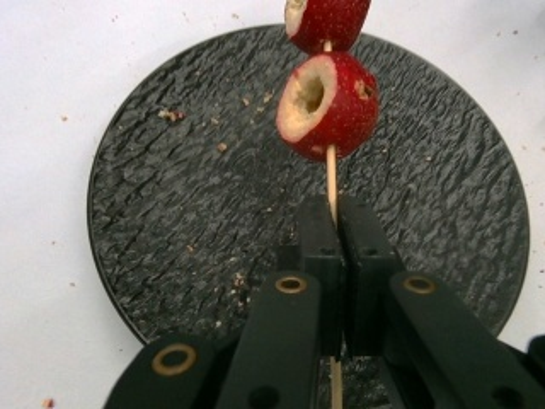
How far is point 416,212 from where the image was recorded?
0.185 metres

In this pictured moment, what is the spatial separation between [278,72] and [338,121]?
0.137 metres

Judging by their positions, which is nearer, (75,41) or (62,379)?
(62,379)

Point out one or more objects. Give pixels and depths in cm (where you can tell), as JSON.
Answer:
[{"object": "thin stick", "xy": [329, 174]}, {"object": "plate", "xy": [188, 196], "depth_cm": 18.1}]

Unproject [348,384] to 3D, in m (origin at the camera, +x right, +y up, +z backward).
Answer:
(0.028, -0.065, -0.132)

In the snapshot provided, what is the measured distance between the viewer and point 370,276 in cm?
7.5

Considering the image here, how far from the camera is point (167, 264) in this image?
16.2 cm

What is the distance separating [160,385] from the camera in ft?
0.174

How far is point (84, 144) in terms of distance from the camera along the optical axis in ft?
0.680

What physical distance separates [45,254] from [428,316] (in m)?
0.178

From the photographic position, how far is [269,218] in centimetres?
18.2

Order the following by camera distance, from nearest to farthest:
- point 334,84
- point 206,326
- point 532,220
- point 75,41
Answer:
point 334,84 → point 206,326 → point 532,220 → point 75,41

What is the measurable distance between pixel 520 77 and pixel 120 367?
0.298m

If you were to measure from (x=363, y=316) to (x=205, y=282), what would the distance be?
0.321 feet

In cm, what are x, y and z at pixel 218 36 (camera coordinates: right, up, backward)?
(-3.1, 9.8, -21.7)

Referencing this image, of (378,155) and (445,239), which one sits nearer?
(445,239)

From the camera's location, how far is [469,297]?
0.158 metres

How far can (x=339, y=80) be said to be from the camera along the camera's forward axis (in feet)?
0.304
